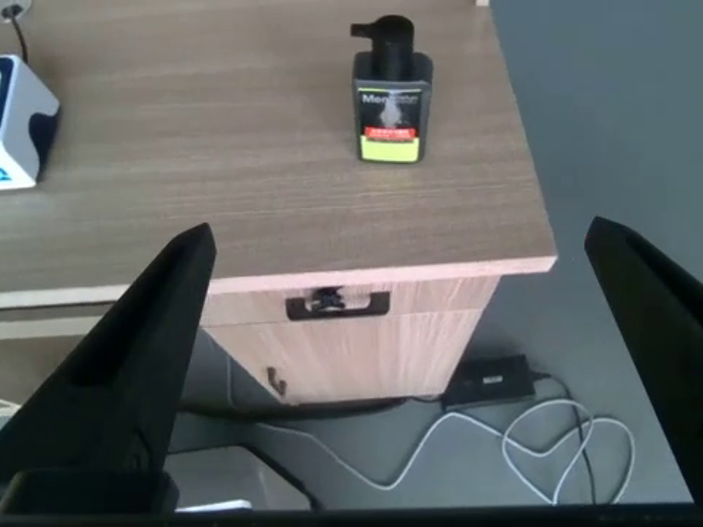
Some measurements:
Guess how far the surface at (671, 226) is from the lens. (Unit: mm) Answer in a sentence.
In camera coordinates, the surface at (671, 226) has a depth of 1243 mm.
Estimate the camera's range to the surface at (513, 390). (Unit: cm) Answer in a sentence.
Relative to the camera, the surface at (513, 390) sits at a depth of 102.5 cm.
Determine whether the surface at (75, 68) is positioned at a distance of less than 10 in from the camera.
no
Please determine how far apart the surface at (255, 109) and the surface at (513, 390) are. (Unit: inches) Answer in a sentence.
The Euclidean distance from the surface at (255, 109) to the surface at (513, 390) measures 32.1 in.
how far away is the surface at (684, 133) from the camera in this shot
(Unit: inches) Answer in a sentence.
The surface at (684, 133) sits 54.5 in from the camera.
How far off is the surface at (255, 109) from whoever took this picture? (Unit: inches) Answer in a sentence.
Measured from the camera, the surface at (255, 109) is 19.7 in away.
